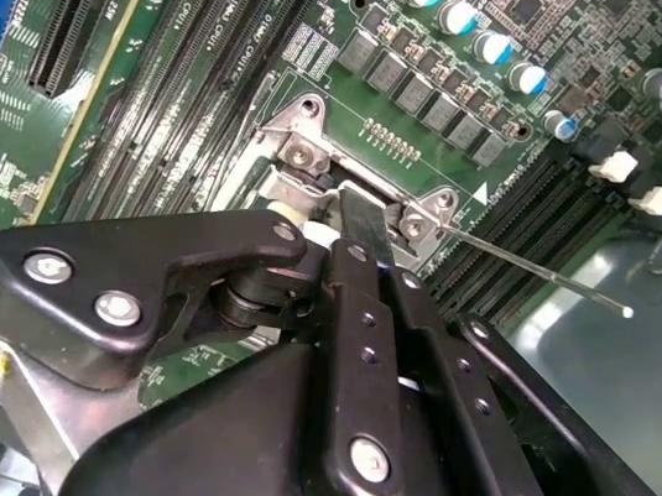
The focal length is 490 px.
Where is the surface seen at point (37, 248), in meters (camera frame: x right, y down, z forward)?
(-0.043, 0.000, 0.070)

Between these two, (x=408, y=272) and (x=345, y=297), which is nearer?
(x=345, y=297)

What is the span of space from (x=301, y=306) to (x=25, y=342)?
0.198 ft

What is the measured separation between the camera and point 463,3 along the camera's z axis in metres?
0.134

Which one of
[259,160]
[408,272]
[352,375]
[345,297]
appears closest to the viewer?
[352,375]

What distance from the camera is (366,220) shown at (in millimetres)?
148

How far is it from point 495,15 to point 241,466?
13.8 cm

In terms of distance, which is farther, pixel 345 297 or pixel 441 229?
pixel 441 229

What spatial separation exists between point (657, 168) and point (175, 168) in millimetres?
162

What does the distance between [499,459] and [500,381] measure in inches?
1.57

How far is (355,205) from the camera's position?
6.00 inches

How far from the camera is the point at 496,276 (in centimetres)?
18.5

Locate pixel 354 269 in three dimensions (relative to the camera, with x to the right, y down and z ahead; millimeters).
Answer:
(5, 5, 112)

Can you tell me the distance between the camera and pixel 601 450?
0.320ft

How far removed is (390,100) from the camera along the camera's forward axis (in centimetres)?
15.2

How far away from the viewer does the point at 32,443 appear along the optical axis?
66 millimetres

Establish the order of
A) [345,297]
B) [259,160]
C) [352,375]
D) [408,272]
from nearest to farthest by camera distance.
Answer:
[352,375] → [345,297] → [408,272] → [259,160]

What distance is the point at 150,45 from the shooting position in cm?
13.7

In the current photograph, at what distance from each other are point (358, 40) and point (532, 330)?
130mm

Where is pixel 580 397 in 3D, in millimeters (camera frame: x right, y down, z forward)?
(85, 51, 167)

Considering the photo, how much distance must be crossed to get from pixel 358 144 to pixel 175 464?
0.121m

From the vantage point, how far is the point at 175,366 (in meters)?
0.198
